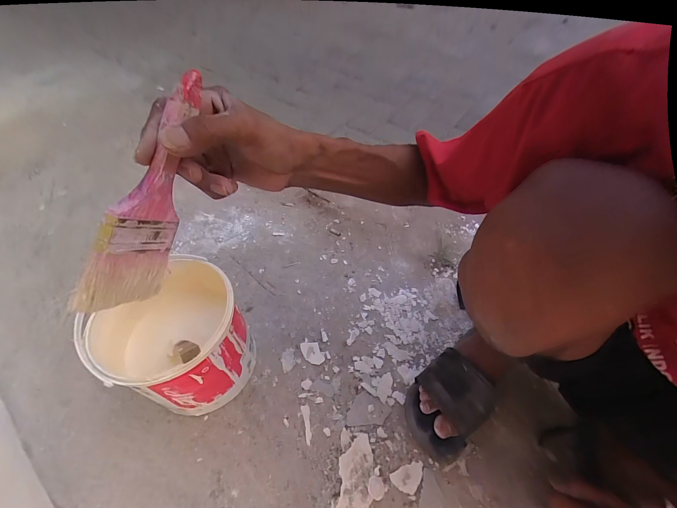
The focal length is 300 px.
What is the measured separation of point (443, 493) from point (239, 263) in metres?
0.555

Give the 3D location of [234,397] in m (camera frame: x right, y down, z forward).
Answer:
(-0.173, 0.239, 0.502)

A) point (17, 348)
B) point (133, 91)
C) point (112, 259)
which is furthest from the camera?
point (133, 91)

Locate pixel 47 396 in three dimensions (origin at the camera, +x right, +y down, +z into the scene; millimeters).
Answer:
(-482, 236, 500)

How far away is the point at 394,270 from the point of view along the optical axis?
69.6 centimetres

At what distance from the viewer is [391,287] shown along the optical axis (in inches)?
26.02

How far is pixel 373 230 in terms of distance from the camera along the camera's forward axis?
78.0cm

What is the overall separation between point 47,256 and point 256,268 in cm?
48.8

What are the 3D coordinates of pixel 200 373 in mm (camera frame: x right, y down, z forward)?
(-179, 155, 392)

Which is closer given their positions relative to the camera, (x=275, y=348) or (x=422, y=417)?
(x=422, y=417)

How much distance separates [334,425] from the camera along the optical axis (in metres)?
0.482

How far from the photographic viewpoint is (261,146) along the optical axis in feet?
0.790

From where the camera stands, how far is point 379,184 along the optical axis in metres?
0.357

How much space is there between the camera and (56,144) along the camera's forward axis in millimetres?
1006

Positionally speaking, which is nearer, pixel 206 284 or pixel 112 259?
pixel 112 259

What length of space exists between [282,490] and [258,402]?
12.6cm

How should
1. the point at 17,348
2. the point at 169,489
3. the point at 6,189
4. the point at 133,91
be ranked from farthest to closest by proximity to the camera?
the point at 133,91 → the point at 6,189 → the point at 17,348 → the point at 169,489

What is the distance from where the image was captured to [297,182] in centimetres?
30.4

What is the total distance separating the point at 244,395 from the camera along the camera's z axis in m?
0.505

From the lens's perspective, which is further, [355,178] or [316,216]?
[316,216]

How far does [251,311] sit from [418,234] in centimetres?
44.2

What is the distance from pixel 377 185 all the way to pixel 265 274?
0.388m

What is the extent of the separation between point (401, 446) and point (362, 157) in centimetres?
42.9
